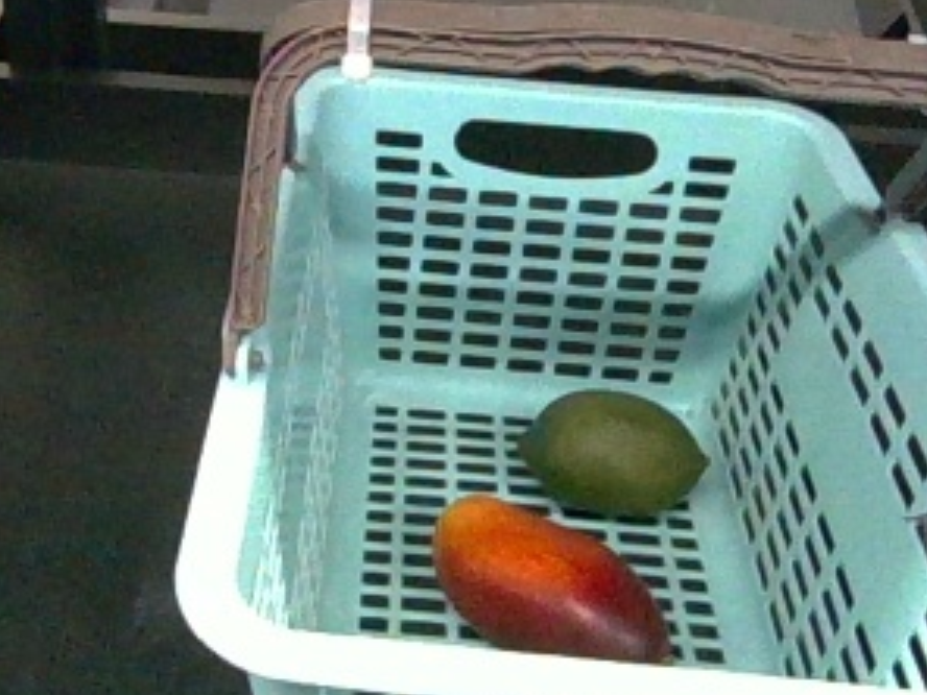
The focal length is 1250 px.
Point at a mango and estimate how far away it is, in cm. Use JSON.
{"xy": [552, 577], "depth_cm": 52.5}
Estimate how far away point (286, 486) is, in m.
0.486
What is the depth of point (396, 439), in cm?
68.9
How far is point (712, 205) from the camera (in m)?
0.663
